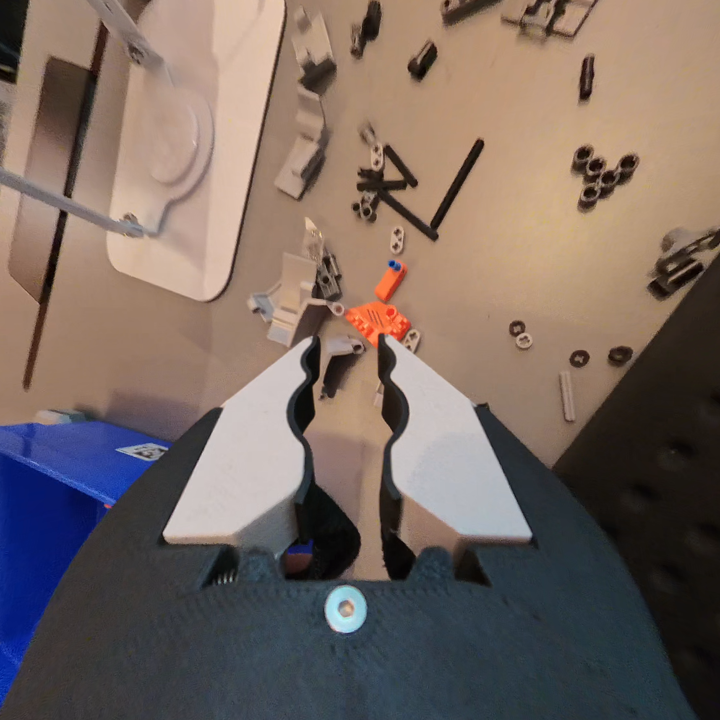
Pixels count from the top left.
Which is further into the scene, the matte beige desk at (513, 277) or pixel (376, 177)?
=> pixel (376, 177)
Which is further into the scene, pixel (700, 525) or pixel (324, 177)?
=> pixel (324, 177)
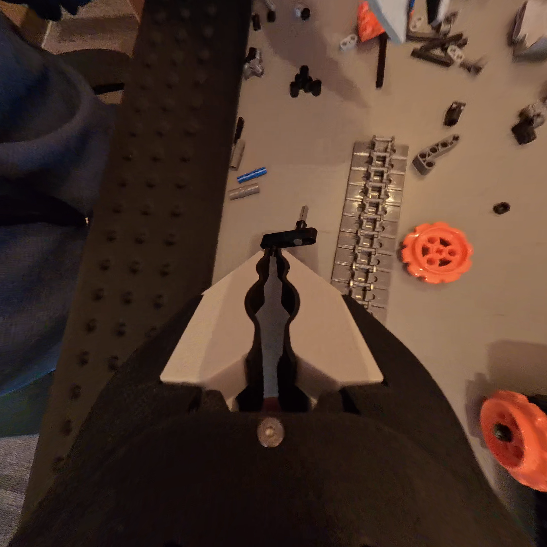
Which is further into the scene, the short black beam at (288, 236) or the grey pin at (244, 191)?
=> the grey pin
Which is further into the scene, the orange gear wheel at (437, 251) or the blue pin at (251, 174)?
=> the blue pin
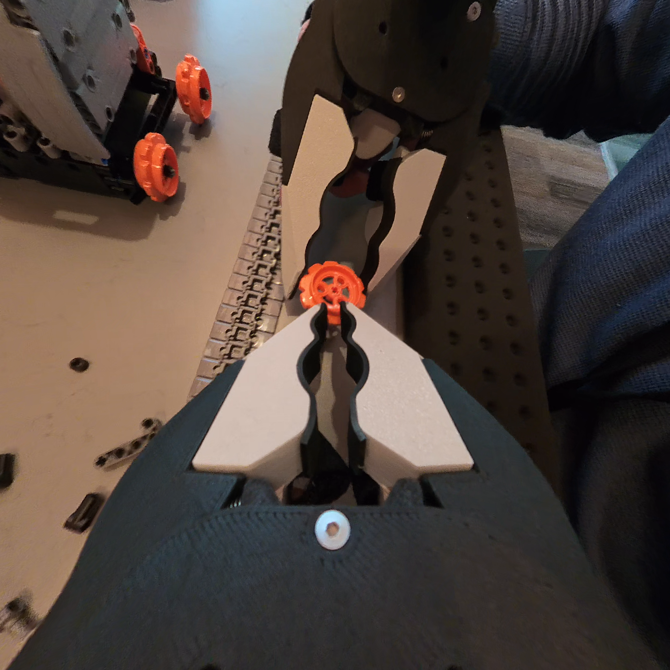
Which is further into the scene, the dark studded mat at (482, 290) or the tabletop at (109, 290)?
=> the dark studded mat
Which is further into the scene, pixel (642, 323) or the blue sleeve at (598, 272)?
=> the blue sleeve at (598, 272)
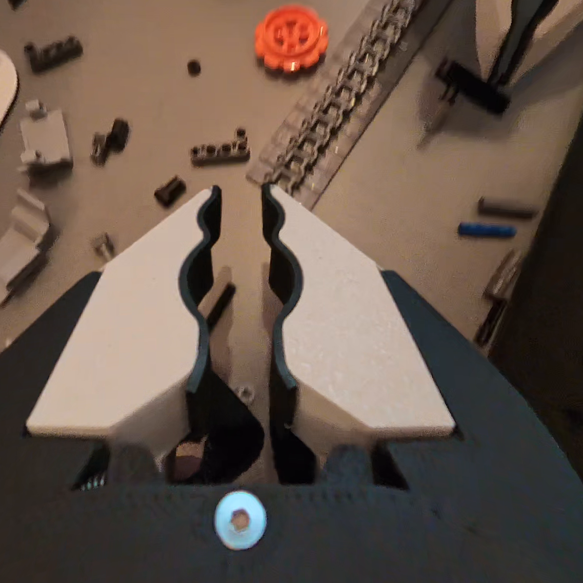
Which is further into the scene, pixel (552, 370) or the orange gear wheel at (292, 40)?
=> the orange gear wheel at (292, 40)
Which is further into the scene, the black beam at (470, 87) or pixel (215, 229)?
=> the black beam at (470, 87)
